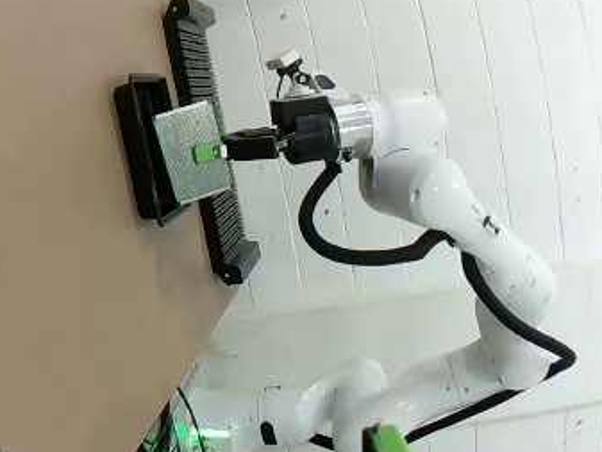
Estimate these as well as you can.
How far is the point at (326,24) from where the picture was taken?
2.13 meters.
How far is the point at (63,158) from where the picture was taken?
0.60 meters.
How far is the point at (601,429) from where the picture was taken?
2.28 meters.
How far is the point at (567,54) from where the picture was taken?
2.05 meters.
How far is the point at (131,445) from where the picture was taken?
0.65 meters.
